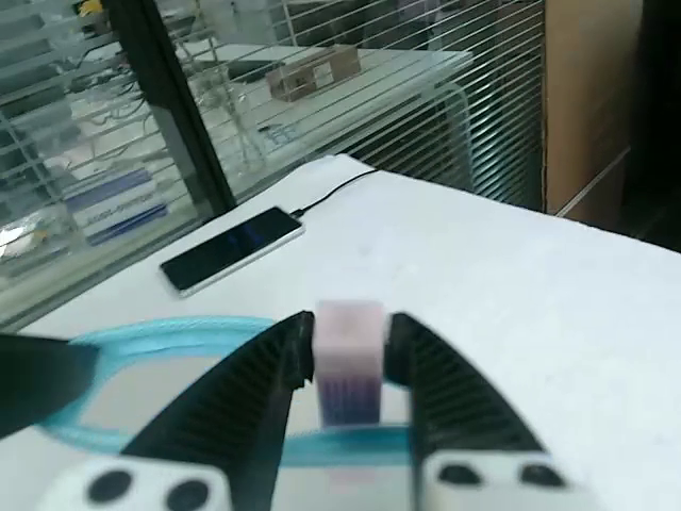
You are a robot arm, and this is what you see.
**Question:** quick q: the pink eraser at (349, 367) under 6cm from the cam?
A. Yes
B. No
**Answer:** B

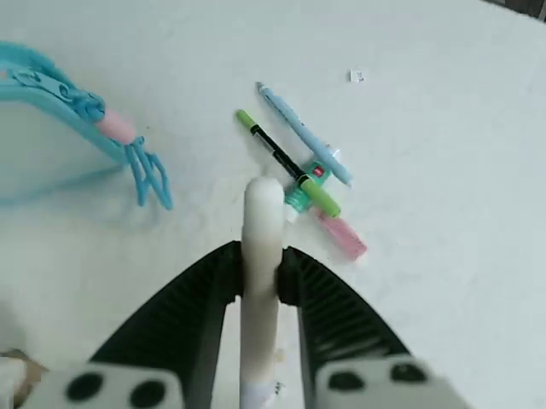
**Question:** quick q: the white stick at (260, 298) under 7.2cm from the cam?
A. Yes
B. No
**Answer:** B

